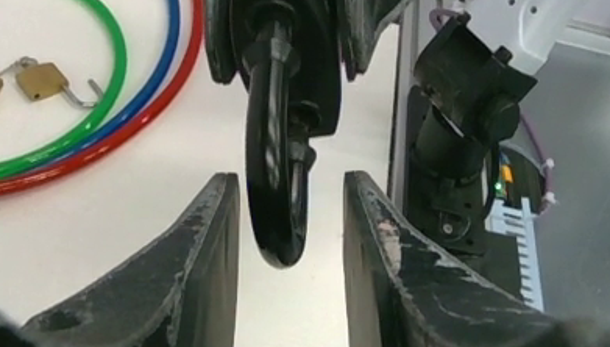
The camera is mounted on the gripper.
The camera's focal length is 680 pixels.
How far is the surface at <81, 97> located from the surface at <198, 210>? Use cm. roughly 53.0 centimetres
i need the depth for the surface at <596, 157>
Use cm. The surface at <596, 157> sits about 68.6 centimetres away.
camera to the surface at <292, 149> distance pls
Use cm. Looks like 16.2 centimetres.
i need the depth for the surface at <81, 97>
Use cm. It's roughly 60.9 centimetres from the lens.
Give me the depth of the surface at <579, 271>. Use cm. Roughly 58.6 centimetres.
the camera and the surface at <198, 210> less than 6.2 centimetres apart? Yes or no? No.
